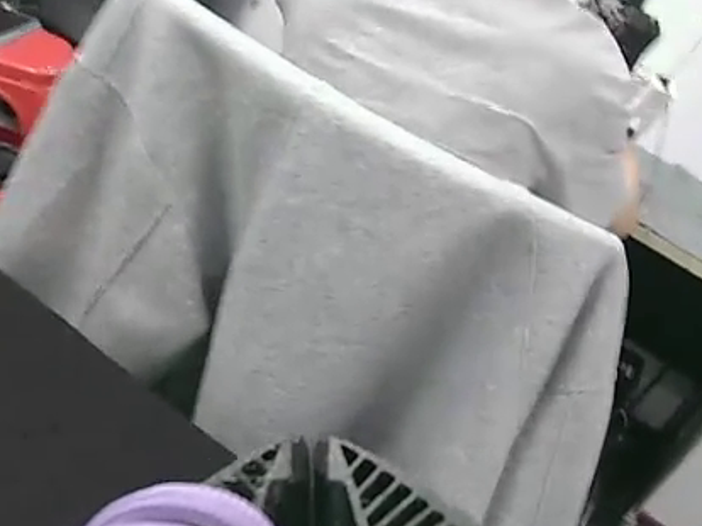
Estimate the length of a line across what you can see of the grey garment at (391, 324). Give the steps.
Physical size ≈ 54.5 cm
Edge pixels: (39, 125), (600, 443)
Size in pixels = √((600 − 39)² + (443 − 125)²) = 645 px
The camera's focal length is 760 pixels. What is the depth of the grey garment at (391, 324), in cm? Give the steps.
Distance = focal length × physical size ÷ size in pixels = 760 × 54.5 ÷ 645 = 64.2 cm
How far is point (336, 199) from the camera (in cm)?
58.6
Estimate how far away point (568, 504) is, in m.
0.65
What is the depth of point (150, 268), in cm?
67.1
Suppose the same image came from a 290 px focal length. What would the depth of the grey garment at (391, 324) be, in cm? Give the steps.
Distance = focal length × physical size ÷ size in pixels = 290 × 54.5 ÷ 645 = 24.5 cm
